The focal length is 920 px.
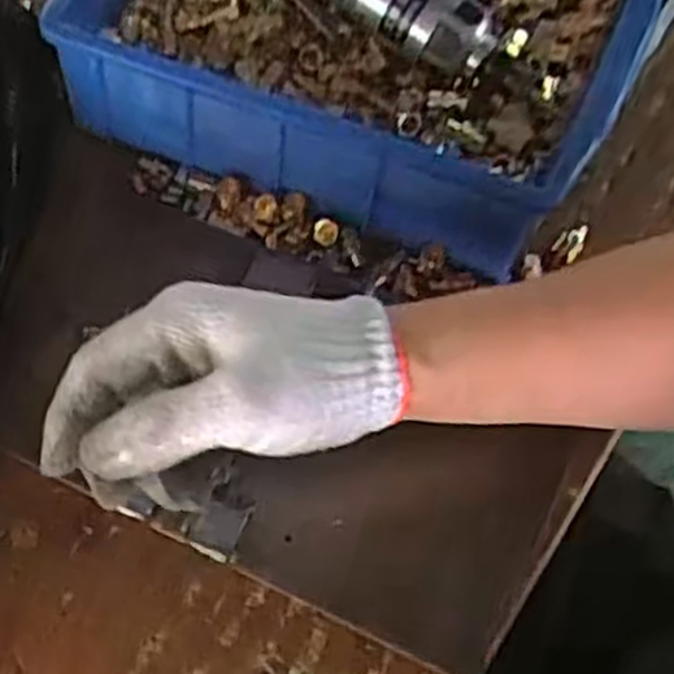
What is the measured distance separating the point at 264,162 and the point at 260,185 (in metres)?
0.018

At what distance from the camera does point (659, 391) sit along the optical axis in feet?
1.435

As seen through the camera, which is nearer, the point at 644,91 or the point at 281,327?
the point at 281,327

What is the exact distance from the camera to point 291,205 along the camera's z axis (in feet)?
1.775

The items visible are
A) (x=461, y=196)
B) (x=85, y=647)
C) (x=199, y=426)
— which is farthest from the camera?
(x=461, y=196)

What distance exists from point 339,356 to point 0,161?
30.0 centimetres

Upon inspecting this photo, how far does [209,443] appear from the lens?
35.9 centimetres

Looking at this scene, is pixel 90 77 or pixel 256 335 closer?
pixel 256 335

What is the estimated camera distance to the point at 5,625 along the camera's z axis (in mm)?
426

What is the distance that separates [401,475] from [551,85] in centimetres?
21.8

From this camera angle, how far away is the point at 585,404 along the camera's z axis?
1.433ft

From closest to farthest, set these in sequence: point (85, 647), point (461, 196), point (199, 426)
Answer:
point (199, 426) → point (85, 647) → point (461, 196)

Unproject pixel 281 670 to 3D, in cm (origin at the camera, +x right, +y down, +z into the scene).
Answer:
(-2.6, 16.3, 43.4)

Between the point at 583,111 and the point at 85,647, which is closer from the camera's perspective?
the point at 85,647

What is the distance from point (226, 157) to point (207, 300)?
182 millimetres

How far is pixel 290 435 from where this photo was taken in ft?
1.218

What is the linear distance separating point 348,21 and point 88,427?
30.8cm

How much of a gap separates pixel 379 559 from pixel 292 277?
0.534ft

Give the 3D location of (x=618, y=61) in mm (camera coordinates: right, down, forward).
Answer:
(144, -140, 557)

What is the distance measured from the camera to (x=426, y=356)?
0.390 metres

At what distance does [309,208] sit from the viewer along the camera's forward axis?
551 millimetres

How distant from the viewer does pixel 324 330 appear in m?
0.381

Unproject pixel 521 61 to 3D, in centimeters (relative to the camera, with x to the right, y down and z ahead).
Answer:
(9.2, -14.0, 54.2)
